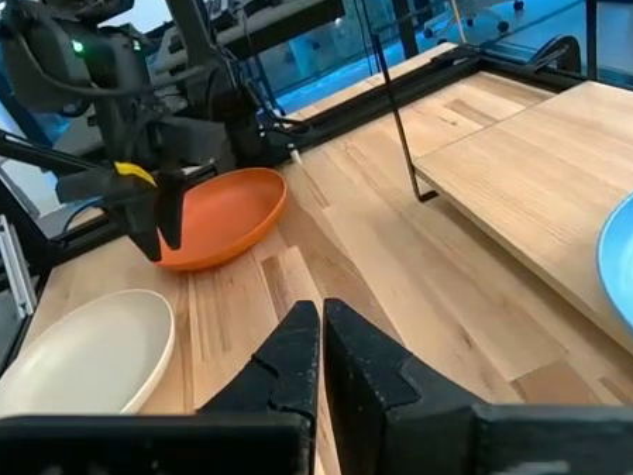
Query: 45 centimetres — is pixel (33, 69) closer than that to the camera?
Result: Yep
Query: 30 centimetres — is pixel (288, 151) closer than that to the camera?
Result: Nope
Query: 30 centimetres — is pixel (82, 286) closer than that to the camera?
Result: Nope
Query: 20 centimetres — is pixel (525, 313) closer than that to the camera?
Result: Nope
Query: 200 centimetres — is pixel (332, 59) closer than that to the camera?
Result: Nope
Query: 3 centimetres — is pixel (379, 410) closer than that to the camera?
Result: Nope
